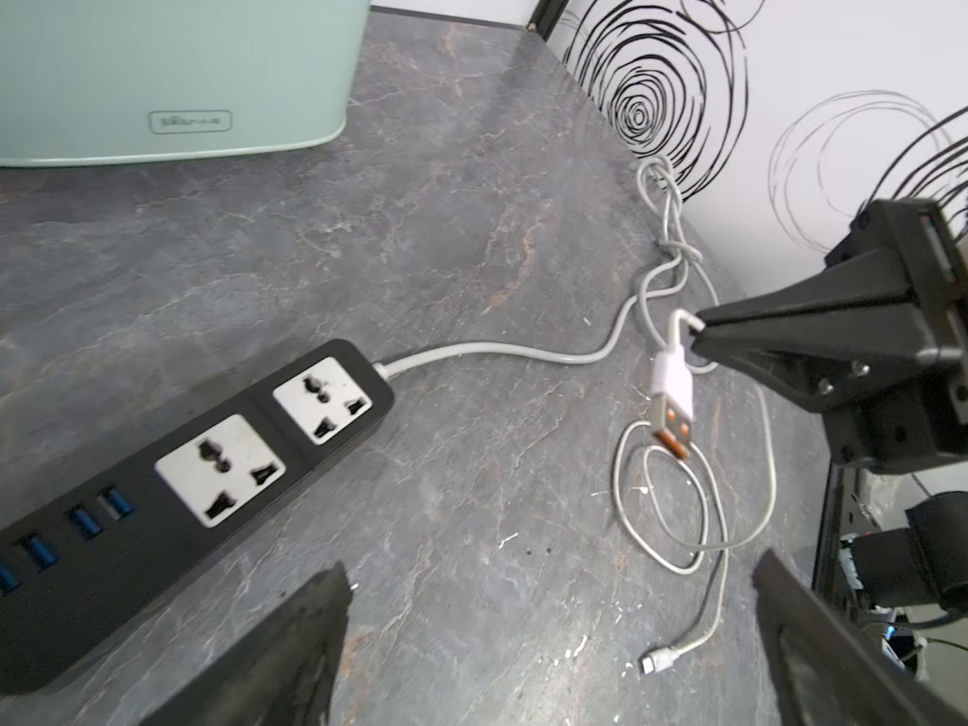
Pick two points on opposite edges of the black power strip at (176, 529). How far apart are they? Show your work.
Real span ≈ 5.1 cm
Endpoints: (133, 455), (201, 572)
Span in pixels = √((201 − 133)² + (572 − 455)²) = 135 px
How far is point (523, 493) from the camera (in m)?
0.291
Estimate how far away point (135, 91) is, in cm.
20.9
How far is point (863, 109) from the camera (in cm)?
54.3
